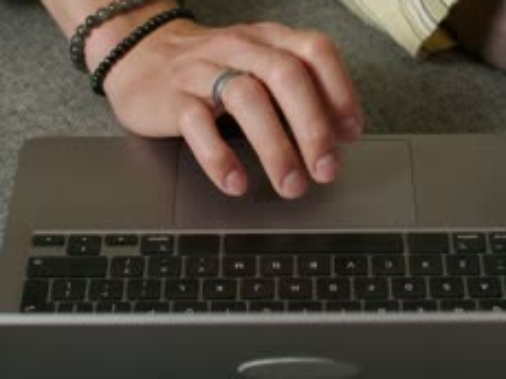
Question: Which is nearer to the camera, would you say: the beaded bracelet at [111, 14] or the keyboard key at [67, 267]? Format: JSON
Answer: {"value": "keyboard key"}

Question: how long is the thing, the keyboard key at [67, 267]
I need it in cm. Format: JSON
Answer: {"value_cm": 4.0}

